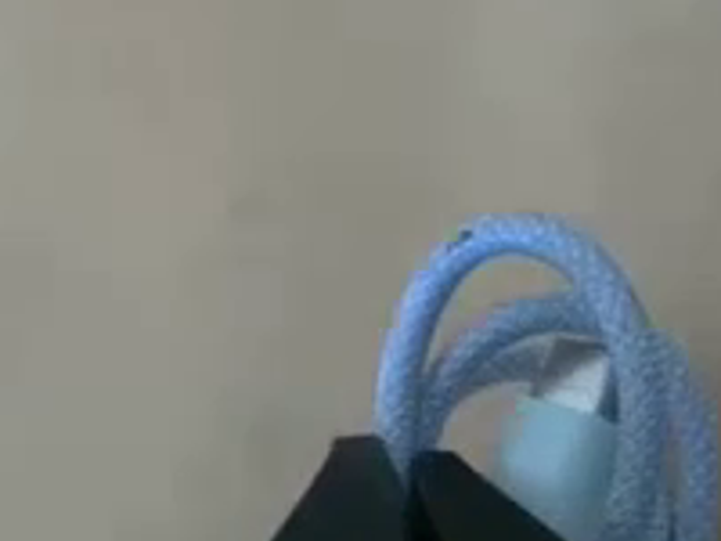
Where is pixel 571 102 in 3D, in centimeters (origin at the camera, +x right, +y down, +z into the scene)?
(2.5, -2.0, 14.3)

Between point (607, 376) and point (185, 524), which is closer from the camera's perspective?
point (607, 376)

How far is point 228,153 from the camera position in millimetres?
151

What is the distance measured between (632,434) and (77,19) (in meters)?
0.096

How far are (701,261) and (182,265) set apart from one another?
0.064m

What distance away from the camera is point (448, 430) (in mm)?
139

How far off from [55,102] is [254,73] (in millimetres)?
28

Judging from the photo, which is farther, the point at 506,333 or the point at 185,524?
the point at 185,524

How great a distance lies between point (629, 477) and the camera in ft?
0.347

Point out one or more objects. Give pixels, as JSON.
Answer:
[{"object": "coiled pale cable", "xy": [560, 380]}, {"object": "coil", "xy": [474, 286]}]

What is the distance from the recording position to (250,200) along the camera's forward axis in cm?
15.0

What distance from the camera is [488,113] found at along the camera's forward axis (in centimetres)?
14.5

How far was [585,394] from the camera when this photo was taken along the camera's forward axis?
114 millimetres

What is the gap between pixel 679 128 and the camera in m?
0.140

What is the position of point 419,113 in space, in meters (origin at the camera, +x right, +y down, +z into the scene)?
(0.007, -0.019, 0.147)

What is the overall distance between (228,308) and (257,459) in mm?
19

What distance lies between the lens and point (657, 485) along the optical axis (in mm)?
106
